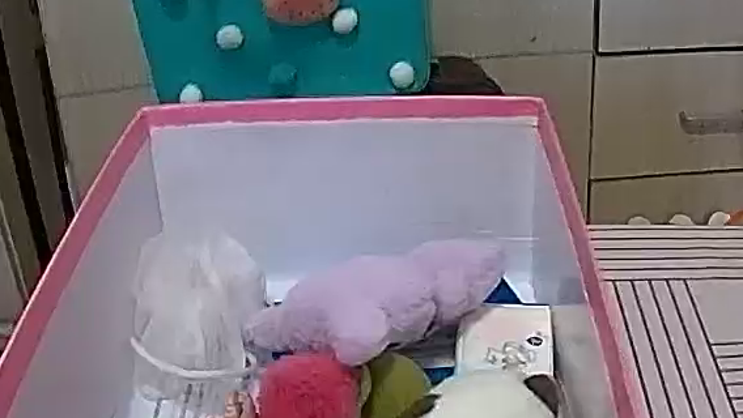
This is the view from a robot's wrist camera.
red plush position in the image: (306,414)
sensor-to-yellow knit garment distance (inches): not in frame
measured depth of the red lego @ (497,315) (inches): no red lego in this image
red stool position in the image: can't see any red stool
